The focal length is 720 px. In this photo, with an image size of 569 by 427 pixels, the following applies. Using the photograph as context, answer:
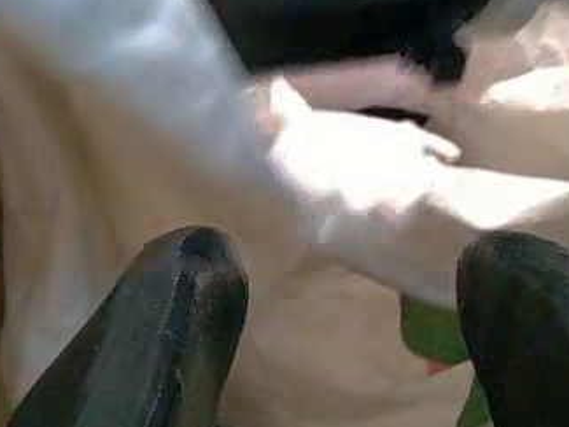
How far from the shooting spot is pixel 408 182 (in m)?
0.349

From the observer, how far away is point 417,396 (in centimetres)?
47.2

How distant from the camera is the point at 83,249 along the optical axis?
0.190m

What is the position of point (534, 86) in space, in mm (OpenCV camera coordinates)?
(191, -97, 540)

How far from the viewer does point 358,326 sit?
43.3 cm

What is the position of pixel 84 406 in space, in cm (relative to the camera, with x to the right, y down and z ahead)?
(-1.8, 1.7, 6.4)

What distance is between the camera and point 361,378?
1.495 ft

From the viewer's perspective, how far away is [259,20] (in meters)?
0.141

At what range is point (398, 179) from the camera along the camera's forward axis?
350mm

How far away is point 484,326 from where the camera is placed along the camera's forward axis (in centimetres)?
9.6

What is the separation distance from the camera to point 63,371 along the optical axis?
0.069 m
